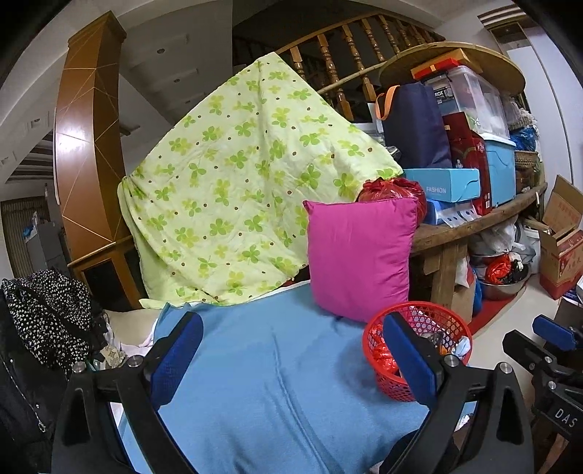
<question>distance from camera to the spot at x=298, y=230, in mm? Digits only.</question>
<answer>1051</answer>
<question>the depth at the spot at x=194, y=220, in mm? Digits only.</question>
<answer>1136</answer>
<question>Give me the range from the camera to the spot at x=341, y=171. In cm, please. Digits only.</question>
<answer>79.2</answer>
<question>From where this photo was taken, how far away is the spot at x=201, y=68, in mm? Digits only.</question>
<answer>2244</answer>
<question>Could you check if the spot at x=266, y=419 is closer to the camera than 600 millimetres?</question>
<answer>yes</answer>
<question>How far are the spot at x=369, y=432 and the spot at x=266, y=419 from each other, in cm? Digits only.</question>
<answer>22.4</answer>
